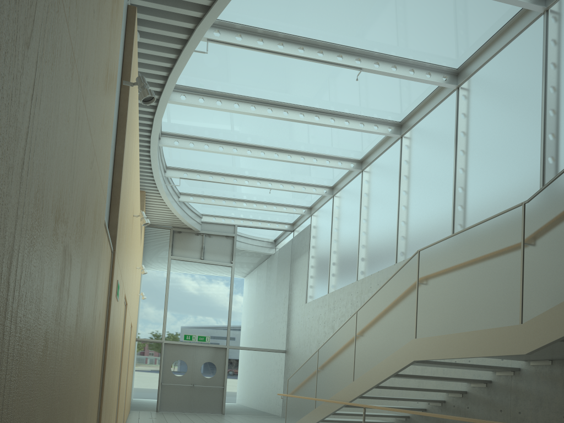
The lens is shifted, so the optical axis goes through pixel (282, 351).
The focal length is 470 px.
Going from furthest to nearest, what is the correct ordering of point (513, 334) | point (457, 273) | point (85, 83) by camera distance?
point (457, 273), point (513, 334), point (85, 83)

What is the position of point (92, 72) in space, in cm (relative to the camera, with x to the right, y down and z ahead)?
(-75, -110, 185)

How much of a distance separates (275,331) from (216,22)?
32.0ft

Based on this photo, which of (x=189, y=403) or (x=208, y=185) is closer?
(x=208, y=185)

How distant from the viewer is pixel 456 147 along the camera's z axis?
738cm

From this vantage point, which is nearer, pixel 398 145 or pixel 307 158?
pixel 398 145

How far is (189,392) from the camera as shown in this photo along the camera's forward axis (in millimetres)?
14431

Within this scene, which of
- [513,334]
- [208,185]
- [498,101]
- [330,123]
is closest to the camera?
[513,334]

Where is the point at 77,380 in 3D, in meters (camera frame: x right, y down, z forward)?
(-0.93, 0.13, 2.13)

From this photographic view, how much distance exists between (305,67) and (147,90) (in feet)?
16.0

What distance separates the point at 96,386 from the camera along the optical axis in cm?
334

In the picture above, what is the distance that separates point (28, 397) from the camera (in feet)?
4.03

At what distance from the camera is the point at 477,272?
4307mm

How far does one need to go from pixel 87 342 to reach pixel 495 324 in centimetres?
328

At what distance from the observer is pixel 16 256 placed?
102 centimetres

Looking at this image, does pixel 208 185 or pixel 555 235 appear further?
pixel 208 185

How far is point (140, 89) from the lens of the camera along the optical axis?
3430 mm

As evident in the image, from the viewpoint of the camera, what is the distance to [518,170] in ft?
19.9

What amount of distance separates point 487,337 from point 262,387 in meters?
11.3

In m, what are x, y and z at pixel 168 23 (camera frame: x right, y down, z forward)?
(-1.37, -3.96, 5.66)

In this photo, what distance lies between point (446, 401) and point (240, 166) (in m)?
7.34

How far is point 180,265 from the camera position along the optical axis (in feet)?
47.6

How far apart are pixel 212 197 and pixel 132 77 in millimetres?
9350
